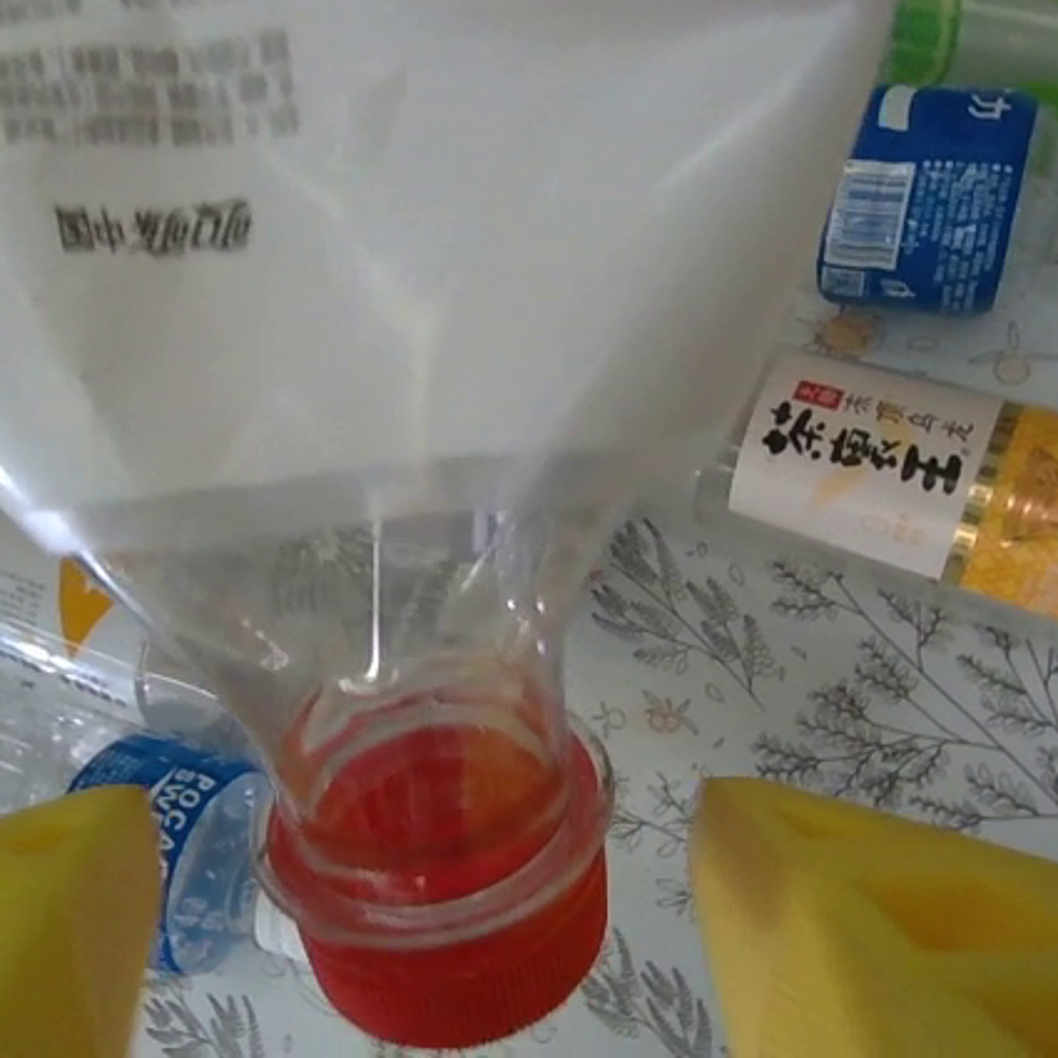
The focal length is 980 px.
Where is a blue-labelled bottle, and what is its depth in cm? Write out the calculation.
Pixel: (964, 197)
Endpoints: (1009, 288), (1018, 94)
Apparent span = √((1018 − 1009)² + (288 − 94)²) = 194 px
Physical span ≈ 5.1 cm
Depth = focal length × physical span / apparent span = 980 × 5.1 / 194 = 25.8 cm
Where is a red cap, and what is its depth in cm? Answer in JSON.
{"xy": [461, 994], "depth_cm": 7.9}
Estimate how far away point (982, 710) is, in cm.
26.1
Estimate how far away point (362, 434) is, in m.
0.07
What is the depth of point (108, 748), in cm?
30.5
